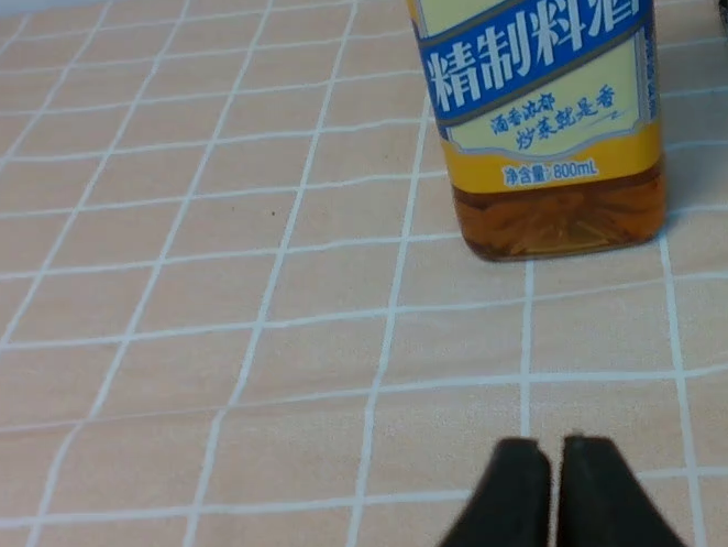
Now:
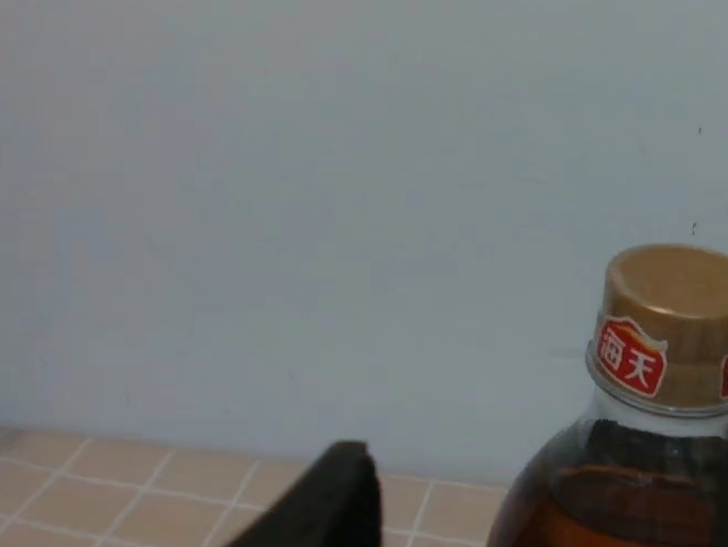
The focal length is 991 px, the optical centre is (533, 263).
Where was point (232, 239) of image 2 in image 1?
out of view
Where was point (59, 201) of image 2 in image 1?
out of view
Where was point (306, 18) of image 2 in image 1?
out of view
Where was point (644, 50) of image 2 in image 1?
out of view
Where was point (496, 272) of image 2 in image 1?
out of view
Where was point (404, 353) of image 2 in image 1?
out of view
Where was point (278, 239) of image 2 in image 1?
out of view
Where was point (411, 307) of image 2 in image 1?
out of view
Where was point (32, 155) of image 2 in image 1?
out of view
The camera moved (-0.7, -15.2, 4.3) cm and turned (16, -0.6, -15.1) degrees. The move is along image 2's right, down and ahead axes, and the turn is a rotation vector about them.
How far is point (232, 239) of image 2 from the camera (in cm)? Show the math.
Match in image 1: out of view, so can't triangulate
Depth by eye ≈ 50.5 cm
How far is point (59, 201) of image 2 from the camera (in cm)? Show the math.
Match in image 1: out of view, so can't triangulate
Depth by eye ≈ 50.5 cm
